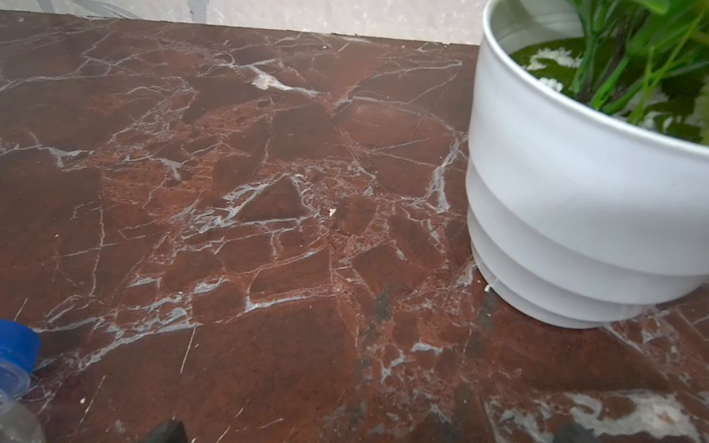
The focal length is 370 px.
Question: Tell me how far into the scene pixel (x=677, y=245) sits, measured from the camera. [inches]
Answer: 4.3

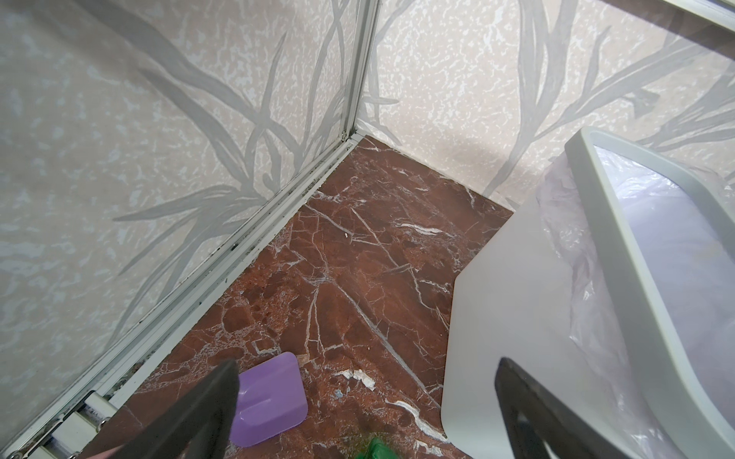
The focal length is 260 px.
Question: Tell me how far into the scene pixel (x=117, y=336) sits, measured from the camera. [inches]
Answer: 13.2

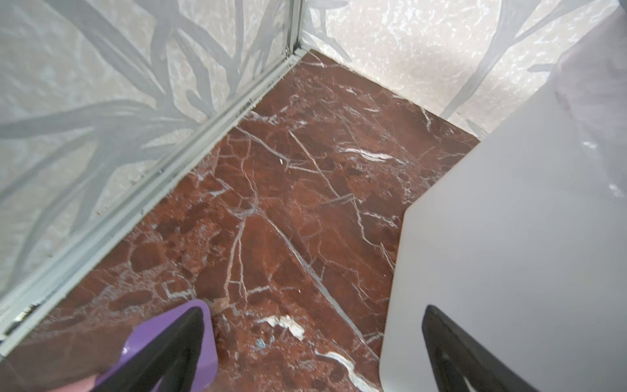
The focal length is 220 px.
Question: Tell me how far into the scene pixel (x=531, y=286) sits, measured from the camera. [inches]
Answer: 4.9

